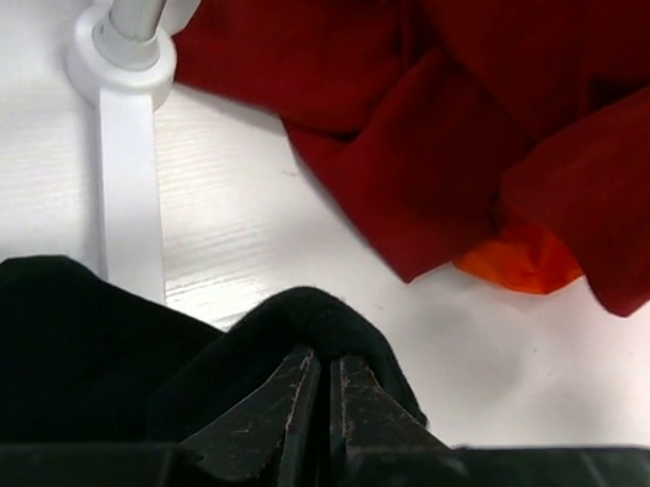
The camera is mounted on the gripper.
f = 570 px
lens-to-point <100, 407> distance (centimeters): 22.8
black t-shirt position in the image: <43, 326>
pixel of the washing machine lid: No washing machine lid in this image
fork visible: No
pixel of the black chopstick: No black chopstick in view
